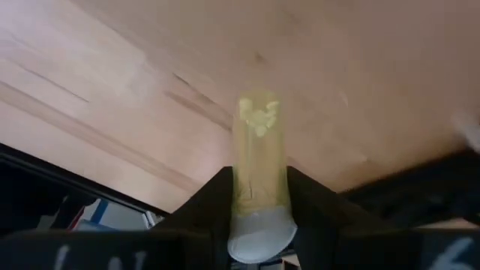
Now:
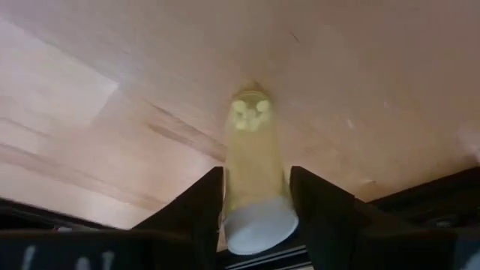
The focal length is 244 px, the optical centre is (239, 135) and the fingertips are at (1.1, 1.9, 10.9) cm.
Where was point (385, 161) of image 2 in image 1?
[377, 137]
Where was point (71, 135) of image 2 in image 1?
[106, 101]
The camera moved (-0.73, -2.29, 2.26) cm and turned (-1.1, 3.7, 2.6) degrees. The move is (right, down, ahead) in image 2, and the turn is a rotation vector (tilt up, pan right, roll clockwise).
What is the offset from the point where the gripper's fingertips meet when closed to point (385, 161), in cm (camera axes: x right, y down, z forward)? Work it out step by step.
In image 1: (377, 137)
Lens distortion: small
Corrected for the turn = (377, 137) rotated by (1.1, -3.7, -2.6) degrees = (357, 127)
Disparity in y = 127 - 161 = -34 px
Pixels from centre = 127 - 135 = -8 px
Depth = (focal length * move down - pixels from centre * move ahead) / disparity = (244 * (-2.29) - (-8) * 2.26) / (-34) = (-558.76 - (-18.08)) / (-34) = -540.68 / (-34) = 15.9 cm
Right of the camera = (x - centre x) * depth / focal length = (385 - 239) * 15.9 / 244 = 9.5 cm
Down from the camera = (y - centre y) * depth / focal length = (161 - 135) * 15.9 / 244 = 1.7 cm
Offset = (right, down, depth) - fingertips = (9.5, 1.7, 15.9) - (1.1, 1.9, 10.9) = (8.4, -0.2, 5.0) cm
Between the fingers? no
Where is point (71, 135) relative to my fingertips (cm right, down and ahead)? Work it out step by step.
In image 1: (106, 101)
Lens distortion: small
Corrected for the turn = (106, 101) rotated by (1.1, -3.7, -2.6) degrees = (83, 101)
Disparity in y = 101 - 135 = -34 px
Pixels from centre = 101 - 135 = -34 px
Depth = (focal length * move down - pixels from centre * move ahead) / disparity = (244 * (-2.29) - (-34) * 2.26) / (-34) = (-558.76 - (-76.84)) / (-34) = -481.92 / (-34) = 14.2 cm
Right of the camera = (x - centre x) * depth / focal length = (71 - 239) * 14.2 / 244 = -9.8 cm
Down from the camera = (y - centre y) * depth / focal length = (135 - 135) * 14.2 / 244 = 0.0 cm
Offset = (right, down, depth) - fingertips = (-9.8, 0.0, 14.2) - (1.1, 1.9, 10.9) = (-10.9, -1.9, 3.3) cm
Between the fingers? no
